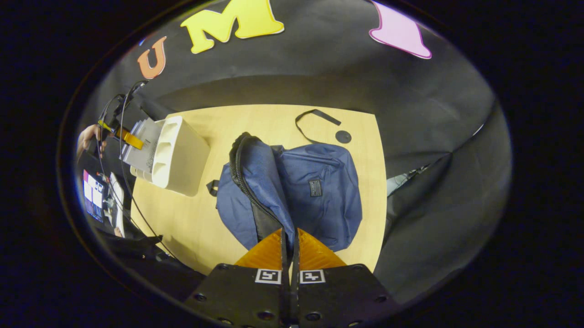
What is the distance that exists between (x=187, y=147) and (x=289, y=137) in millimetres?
345

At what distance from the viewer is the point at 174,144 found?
0.308 m

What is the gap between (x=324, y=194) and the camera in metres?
0.368

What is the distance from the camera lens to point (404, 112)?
1.284ft

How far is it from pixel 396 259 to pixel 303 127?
0.972 meters

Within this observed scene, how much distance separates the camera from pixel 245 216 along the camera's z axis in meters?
0.377

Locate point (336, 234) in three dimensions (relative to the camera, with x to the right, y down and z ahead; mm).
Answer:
(108, 189, 320)

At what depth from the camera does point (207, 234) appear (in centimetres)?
37.7

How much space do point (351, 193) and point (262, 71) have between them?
1.629ft

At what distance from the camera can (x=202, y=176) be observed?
0.461 metres

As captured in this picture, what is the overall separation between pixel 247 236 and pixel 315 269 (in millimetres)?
345

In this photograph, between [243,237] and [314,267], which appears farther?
[243,237]

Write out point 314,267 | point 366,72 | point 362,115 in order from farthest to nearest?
1. point 362,115
2. point 366,72
3. point 314,267

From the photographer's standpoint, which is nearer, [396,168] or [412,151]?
[412,151]

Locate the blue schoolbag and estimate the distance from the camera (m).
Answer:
(315, 200), 0.363 m

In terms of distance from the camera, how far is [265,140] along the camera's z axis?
49.3 cm

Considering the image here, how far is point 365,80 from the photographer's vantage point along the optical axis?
326mm

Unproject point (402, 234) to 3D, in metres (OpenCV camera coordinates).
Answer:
(0.668, 0.463, 0.617)
